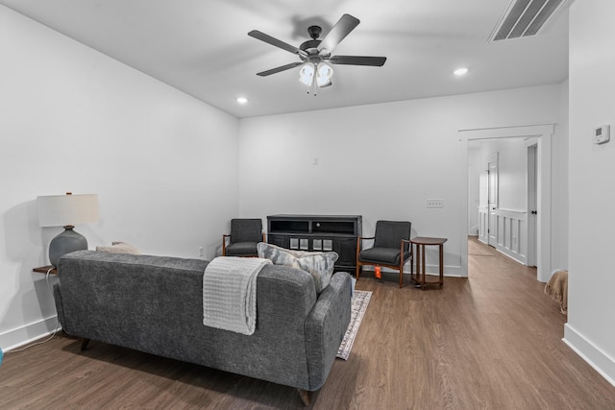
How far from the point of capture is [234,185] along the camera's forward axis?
5316mm

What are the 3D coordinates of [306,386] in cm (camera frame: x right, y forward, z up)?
(-1, 157, -98)

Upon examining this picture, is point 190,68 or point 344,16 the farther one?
point 190,68

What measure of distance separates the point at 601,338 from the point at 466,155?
9.20 feet

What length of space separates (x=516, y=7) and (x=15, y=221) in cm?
426

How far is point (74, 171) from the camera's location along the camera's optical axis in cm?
273

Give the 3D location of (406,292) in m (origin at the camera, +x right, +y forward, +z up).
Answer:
(1.24, 3.62, -1.09)

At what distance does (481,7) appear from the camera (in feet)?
7.39

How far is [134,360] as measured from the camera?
84.0 inches

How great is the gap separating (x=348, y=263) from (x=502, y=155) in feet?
14.3

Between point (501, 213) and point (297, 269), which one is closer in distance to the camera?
point (297, 269)

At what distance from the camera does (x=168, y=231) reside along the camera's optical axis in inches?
151

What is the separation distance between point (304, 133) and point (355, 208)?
1.56 meters

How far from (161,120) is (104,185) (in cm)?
117

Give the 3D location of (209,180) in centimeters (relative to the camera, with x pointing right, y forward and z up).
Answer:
(-155, 463, 40)

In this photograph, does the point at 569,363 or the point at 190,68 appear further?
the point at 190,68

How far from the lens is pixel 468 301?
10.7 ft

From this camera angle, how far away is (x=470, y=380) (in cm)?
186

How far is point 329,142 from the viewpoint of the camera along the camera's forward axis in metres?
4.88

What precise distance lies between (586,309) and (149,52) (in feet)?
14.3

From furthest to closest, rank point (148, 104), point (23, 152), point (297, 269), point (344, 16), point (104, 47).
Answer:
point (148, 104) > point (104, 47) > point (23, 152) > point (344, 16) > point (297, 269)

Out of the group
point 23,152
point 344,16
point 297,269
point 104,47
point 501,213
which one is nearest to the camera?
point 297,269

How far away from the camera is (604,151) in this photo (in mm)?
1870
